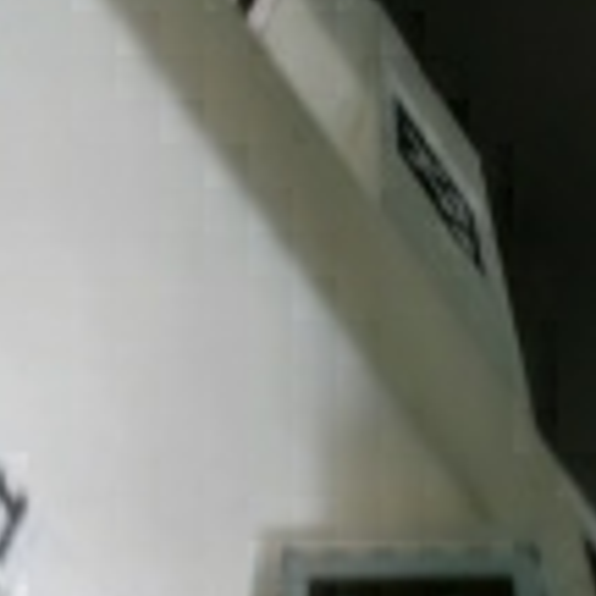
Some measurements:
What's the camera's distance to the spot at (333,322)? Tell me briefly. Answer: Approximately 8.8 centimeters.
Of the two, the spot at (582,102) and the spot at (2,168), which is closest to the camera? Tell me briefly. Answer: The spot at (2,168) is the nearer one.
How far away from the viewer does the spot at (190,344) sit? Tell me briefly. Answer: It's roughly 8.9 centimeters from the lens.
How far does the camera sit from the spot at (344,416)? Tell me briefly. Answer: Around 9.0 centimeters.
